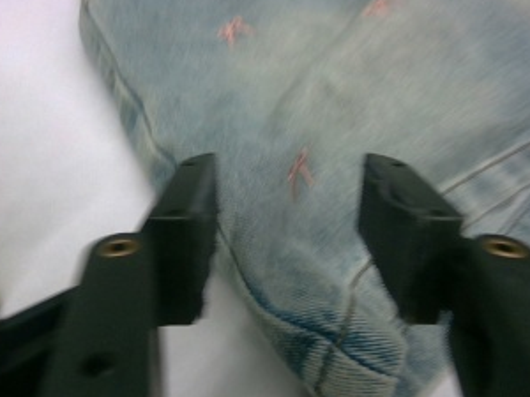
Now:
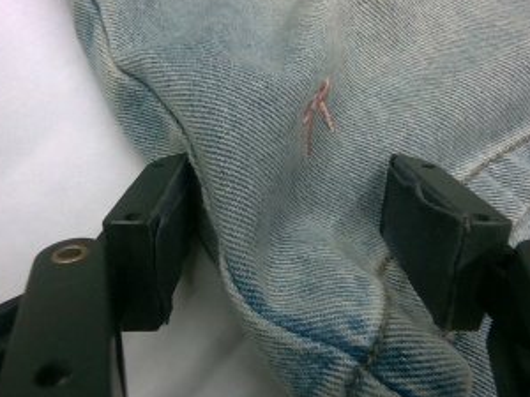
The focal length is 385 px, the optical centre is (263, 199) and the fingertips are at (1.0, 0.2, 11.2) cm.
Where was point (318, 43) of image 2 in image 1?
[298, 125]
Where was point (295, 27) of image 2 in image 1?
[281, 114]
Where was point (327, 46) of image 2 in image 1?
[304, 127]
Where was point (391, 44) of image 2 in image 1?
[351, 124]
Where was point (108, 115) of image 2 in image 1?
[143, 179]
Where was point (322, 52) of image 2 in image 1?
[300, 131]
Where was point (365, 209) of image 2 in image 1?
[340, 239]
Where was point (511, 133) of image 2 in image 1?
[438, 185]
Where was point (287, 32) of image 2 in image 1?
[274, 119]
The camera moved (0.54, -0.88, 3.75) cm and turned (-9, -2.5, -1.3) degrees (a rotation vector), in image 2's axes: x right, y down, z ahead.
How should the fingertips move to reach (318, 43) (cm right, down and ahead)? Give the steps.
In image 1: (298, 125)
Lens distortion: small, but there's too little parallax to triangulate reliably
Depth ≈ 10.7 cm
Right of the camera = (x − centre x) × depth ÷ focal length = (318 − 263) × 10.7 ÷ 385 = 1.5 cm
Down from the camera = (y − centre y) × depth ÷ focal length = (43 − 199) × 10.7 ÷ 385 = -4.3 cm
From the fingertips = (right, down, depth) − fingertips = (1.5, -4.3, 10.7) − (1.0, 0.2, 11.2) = (0.5, -4.5, -0.5) cm
Would closing now pinch that exact spot? no
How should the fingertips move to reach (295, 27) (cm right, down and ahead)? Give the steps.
In image 1: (281, 114)
Lens distortion: small
Corrected for the turn = (281, 114) rotated by (9, 2.5, 1.3) degrees = (302, 48)
Shift in y = 48 − 27 = 21 px
Pixels from centre = 48 − 199 = -151 px
Depth = (focal length × move down − pixels from centre × move ahead) ÷ shift = (385 × (-0.88) − (-151) × 3.75) ÷ 21 = (-338.8 − (-566.25)) ÷ 21 = 227.45 ÷ 21 = 10.8 cm
Right of the camera = (x − centre x) × depth ÷ focal length = (295 − 263) × 10.8 ÷ 385 = 0.9 cm
Down from the camera = (y − centre y) × depth ÷ focal length = (27 − 199) × 10.8 ÷ 385 = -4.8 cm
From the fingertips = (right, down, depth) − fingertips = (0.9, -4.8, 10.8) − (1.0, 0.2, 11.2) = (-0.1, -5.0, -0.4) cm
Would closing now pinch that exact spot? no
